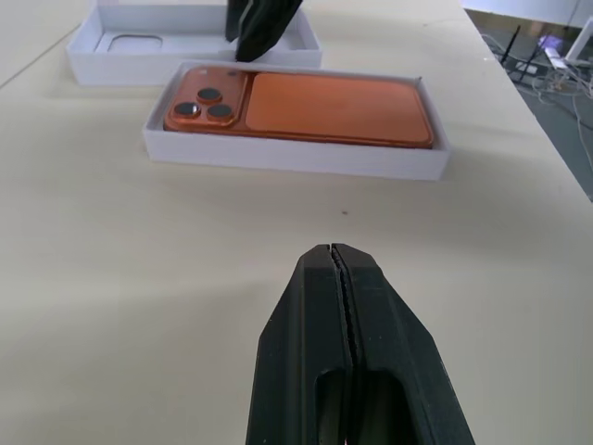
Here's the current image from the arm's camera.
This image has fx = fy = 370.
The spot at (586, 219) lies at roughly 7.9 inches from the camera.
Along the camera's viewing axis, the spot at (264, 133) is 7.7 inches out.
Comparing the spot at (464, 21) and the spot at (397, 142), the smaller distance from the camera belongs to the spot at (397, 142).
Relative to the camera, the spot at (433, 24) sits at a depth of 15.1 inches.
